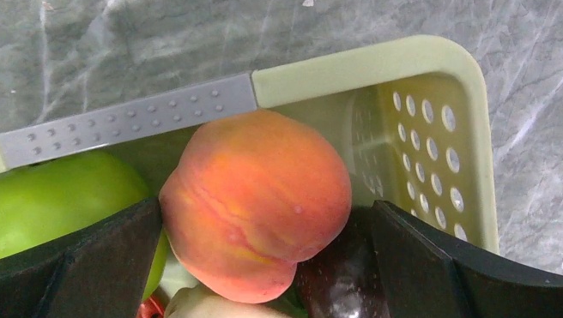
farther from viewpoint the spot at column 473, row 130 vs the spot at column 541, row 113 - The spot at column 541, row 113.
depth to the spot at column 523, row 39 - 18 centimetres.
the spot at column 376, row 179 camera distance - 20 centimetres.
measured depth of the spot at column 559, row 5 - 18 centimetres.
